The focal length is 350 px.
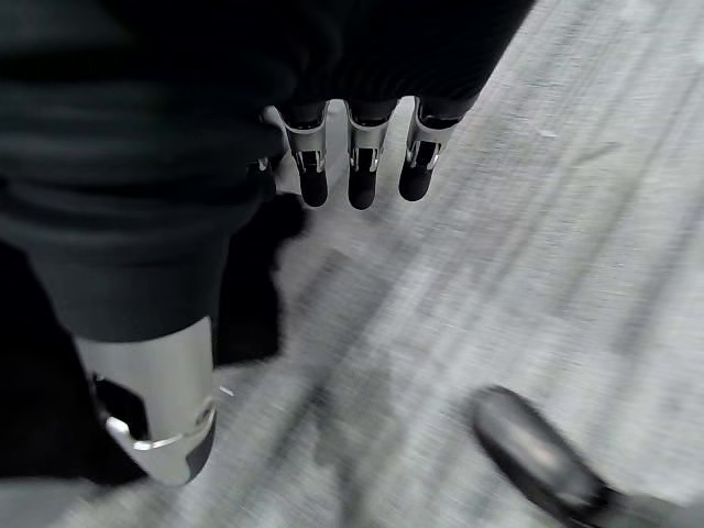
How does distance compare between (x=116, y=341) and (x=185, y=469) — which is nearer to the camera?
(x=116, y=341)

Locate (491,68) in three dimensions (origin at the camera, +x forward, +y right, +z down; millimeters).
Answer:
(80, 36, -48)

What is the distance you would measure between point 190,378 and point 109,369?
1.7 centimetres

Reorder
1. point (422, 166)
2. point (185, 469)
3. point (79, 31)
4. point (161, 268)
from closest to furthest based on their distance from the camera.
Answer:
point (79, 31) → point (161, 268) → point (185, 469) → point (422, 166)

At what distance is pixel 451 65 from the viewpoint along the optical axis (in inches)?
2.91

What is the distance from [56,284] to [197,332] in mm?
27

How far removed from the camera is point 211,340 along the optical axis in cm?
8.3

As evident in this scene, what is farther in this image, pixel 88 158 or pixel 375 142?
pixel 375 142

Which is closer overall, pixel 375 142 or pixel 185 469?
pixel 185 469

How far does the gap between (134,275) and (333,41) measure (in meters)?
0.055

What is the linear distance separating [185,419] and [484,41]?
10.4 centimetres

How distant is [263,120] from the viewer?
7.2 cm

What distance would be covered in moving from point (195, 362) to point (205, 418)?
0.021m

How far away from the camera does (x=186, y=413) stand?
0.269ft

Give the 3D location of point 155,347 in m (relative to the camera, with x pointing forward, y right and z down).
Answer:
(0.072, -0.037, 0.014)

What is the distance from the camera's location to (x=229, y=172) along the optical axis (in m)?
0.061

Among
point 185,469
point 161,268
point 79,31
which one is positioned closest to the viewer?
point 79,31

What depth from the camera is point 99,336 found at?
64mm

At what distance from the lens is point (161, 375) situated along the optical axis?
0.075 metres

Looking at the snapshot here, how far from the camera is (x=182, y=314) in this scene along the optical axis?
72 mm

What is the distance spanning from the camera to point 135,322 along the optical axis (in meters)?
0.067

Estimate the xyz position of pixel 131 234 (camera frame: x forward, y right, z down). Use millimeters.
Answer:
(56, -33, -7)
